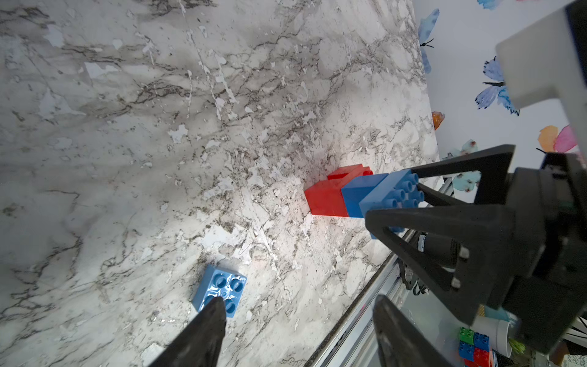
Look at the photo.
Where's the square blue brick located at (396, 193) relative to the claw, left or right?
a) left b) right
b) right
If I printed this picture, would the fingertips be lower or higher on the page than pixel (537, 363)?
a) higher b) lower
a) higher
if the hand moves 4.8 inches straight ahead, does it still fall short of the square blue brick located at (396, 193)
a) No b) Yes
a) No
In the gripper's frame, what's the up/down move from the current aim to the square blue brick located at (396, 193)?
Up by 0.8 inches.
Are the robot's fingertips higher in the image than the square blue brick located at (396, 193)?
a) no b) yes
a) no
